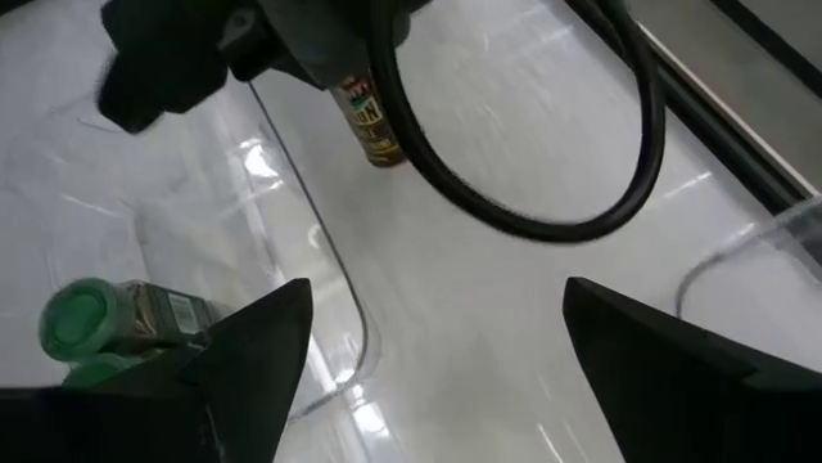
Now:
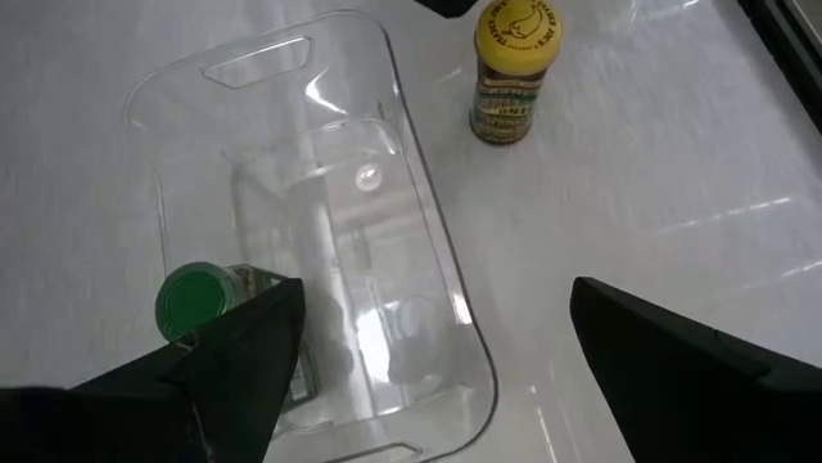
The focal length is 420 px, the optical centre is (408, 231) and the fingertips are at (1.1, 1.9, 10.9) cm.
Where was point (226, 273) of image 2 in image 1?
[115, 289]
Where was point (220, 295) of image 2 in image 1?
[103, 309]
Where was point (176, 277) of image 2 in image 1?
[65, 292]
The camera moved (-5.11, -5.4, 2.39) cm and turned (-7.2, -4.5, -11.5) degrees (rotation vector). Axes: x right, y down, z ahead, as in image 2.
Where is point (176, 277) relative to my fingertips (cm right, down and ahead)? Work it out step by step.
Match in image 1: (65, 292)
Lens distortion: small
Without the rotation = (65, 292) rotated by (7.2, 4.5, 11.5) degrees = (117, 175)
Parallax in y = 175 - 277 = -102 px
Pixels from centre = 175 - 231 = -56 px
Depth = (focal length × move down - pixels from centre × move ahead) / parallax = (420 × (-5.4) - (-56) × 2.39) / (-102) = (-2268 - (-133.84)) / (-102) = -2134.16 / (-102) = 20.9 cm
Right of the camera = (x - centre x) × depth / focal length = (176 - 408) × 20.9 / 420 = -11.5 cm
Down from the camera = (y - centre y) × depth / focal length = (277 - 231) × 20.9 / 420 = 2.3 cm
Offset = (right, down, depth) - fingertips = (-11.5, 2.3, 20.9) - (1.1, 1.9, 10.9) = (-12.6, 0.4, 10.0) cm
Would the fingertips close on that exact spot? no
